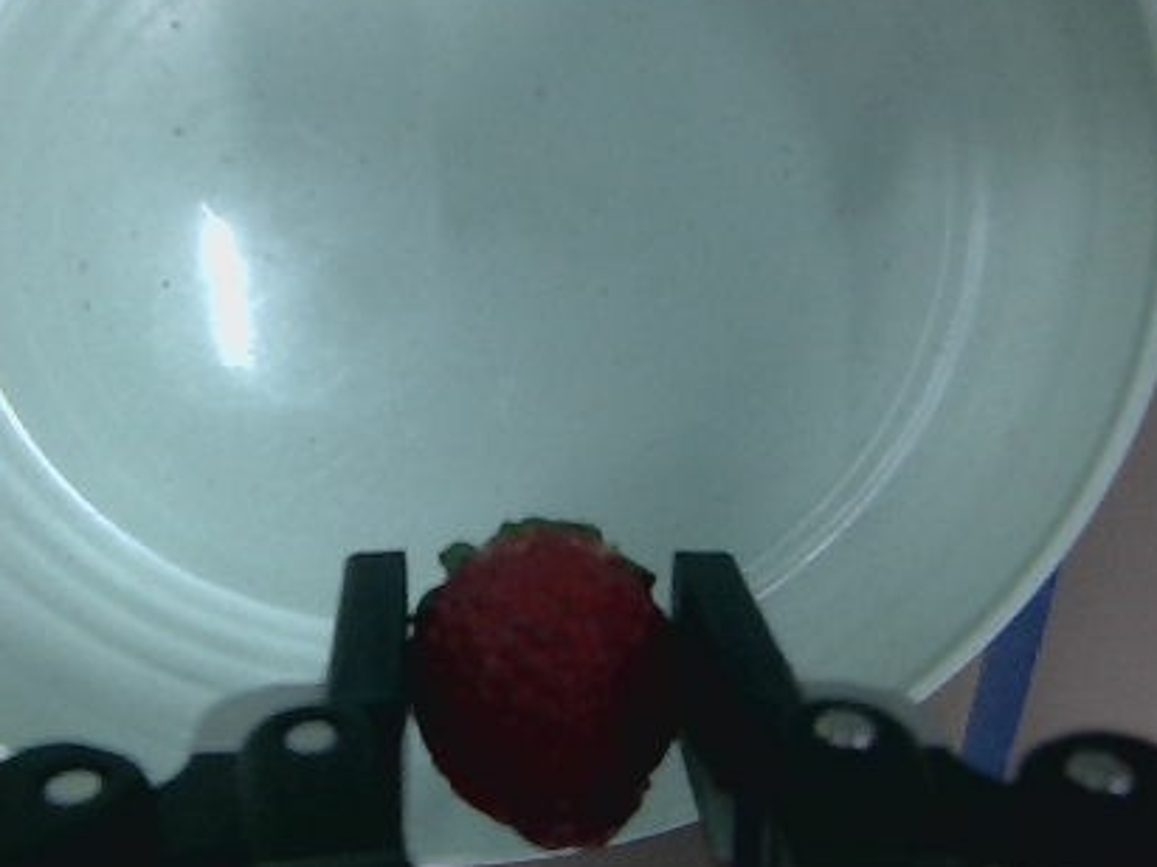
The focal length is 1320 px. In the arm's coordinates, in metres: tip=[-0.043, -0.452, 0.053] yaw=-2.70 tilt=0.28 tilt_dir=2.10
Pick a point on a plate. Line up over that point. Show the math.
Plate: pixel (274, 111)
Spot straight below the gripper: (545, 635)
Gap right in the picture ≈ -0.033 m
Gap up in the picture ≈ 0.051 m
Picture right, in the arm's axes = (cos(yaw), sin(yaw)) = (cos(-2.70), sin(-2.70)) = (-0.904, -0.427)
Picture up, in the arm's axes = (-sin(yaw), cos(yaw)) = (0.427, -0.904)
Move = gap right * picture right + gap up * picture up = -0.033 * (-0.904, -0.427) + 0.051 * (0.427, -0.904) = (0.052, -0.032) m
New position = tip + move = (-0.043, -0.452) + (0.052, -0.032) = (0.009, -0.484) m
Length of the move = sqrt(0.052^2 + (-0.032)^2) = 0.061 m
Lined up to begin with (within 0.02 m)? 0.061 >= 0.02, so no
